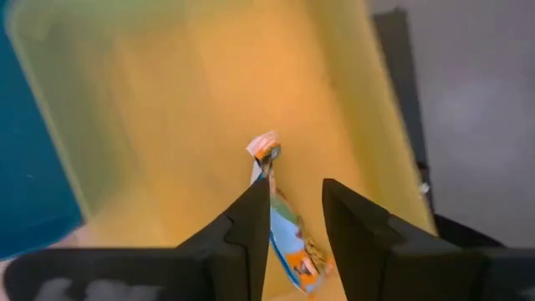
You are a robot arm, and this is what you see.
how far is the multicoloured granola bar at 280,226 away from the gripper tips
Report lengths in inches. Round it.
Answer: 4 in
